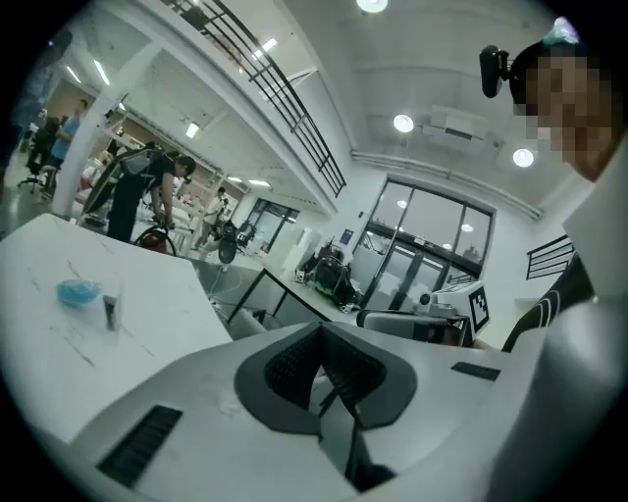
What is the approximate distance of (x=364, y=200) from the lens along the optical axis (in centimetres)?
441.4

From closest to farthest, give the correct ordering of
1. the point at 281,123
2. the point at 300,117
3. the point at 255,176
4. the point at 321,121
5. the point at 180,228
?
the point at 180,228 → the point at 281,123 → the point at 300,117 → the point at 321,121 → the point at 255,176

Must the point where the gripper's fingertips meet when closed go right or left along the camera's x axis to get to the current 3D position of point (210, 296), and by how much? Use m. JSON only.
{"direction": "left", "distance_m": 1.275}

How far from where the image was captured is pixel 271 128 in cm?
209.0

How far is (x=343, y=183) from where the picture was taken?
188.64 inches

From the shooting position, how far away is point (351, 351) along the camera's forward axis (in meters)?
0.073

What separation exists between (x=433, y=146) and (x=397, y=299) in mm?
4400

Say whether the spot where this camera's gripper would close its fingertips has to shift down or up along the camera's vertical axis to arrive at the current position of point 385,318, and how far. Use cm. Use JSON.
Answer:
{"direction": "down", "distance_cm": 2.3}

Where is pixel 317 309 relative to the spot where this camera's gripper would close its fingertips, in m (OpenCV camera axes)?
(-0.009, 0.359, 0.881)

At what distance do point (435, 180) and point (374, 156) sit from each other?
2.010 m

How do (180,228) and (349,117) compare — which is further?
(349,117)

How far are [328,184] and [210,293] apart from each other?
3823 mm

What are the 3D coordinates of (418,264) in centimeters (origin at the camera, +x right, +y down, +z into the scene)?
(269.3, 37.4, 351.4)

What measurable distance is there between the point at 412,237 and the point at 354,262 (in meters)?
1.802

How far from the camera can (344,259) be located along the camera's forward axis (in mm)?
3991

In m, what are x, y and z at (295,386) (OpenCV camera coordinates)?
(-0.014, 0.085, 0.073)

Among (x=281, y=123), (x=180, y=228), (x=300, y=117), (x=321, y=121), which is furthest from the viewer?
(x=321, y=121)

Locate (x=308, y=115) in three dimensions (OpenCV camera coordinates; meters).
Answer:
(-0.198, -3.006, 2.617)

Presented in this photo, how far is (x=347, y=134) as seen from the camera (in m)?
3.941

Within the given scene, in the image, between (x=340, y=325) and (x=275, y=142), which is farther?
(x=275, y=142)

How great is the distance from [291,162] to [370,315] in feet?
10.696

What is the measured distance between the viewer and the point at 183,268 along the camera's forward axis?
0.495 m

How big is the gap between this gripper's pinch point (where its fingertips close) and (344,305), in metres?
1.141

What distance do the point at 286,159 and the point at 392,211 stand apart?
3.395 meters

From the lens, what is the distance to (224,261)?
2273 mm

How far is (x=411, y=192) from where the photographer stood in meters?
4.095

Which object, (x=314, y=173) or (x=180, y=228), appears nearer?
(x=180, y=228)
